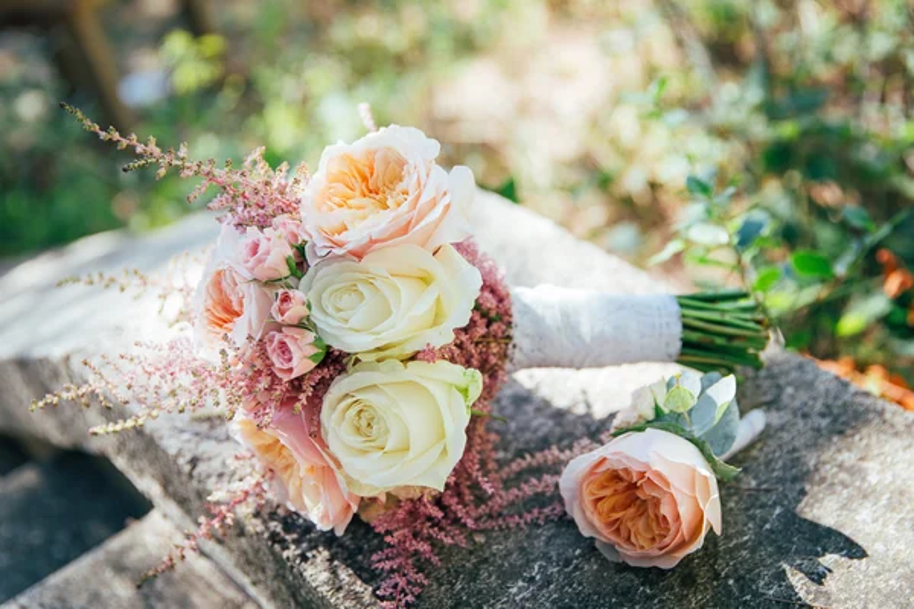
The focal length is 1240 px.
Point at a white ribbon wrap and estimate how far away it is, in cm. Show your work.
Location: (593, 328)
Edge pixels: (514, 328), (681, 329)
Size in pixels = √((681 − 514)² + (329 − 328)²) = 167 px
True size ≈ 9.2 cm
Distance from the camera = focal length × true size ÷ size in pixels = 1240 × 9.2 ÷ 167 = 68.3 cm
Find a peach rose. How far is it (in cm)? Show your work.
Location: (384, 197)
Edge pixels: (302, 210), (472, 181)
Size in pixels = √((472 − 302)² + (210 − 181)²) = 172 px
True size ≈ 8.0 cm
Distance from the camera = focal length × true size ÷ size in pixels = 1240 × 8.0 ÷ 172 = 57.7 cm
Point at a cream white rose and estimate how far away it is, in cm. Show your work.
Location: (392, 300)
Edge pixels: (311, 309), (479, 290)
Size in pixels = √((479 − 311)² + (309 − 290)²) = 169 px
True size ≈ 7.6 cm
Distance from the camera = focal length × true size ÷ size in pixels = 1240 × 7.6 ÷ 169 = 55.8 cm
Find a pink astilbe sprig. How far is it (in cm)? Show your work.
Location: (232, 183)
Edge pixels: (61, 107), (296, 204)
Size in pixels = √((296 − 61)² + (204 − 107)²) = 254 px
True size ≈ 12.0 cm
Distance from the camera = focal length × true size ÷ size in pixels = 1240 × 12.0 ÷ 254 = 58.6 cm
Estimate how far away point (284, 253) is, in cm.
56.8
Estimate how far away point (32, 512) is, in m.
0.93
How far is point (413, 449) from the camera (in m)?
0.56
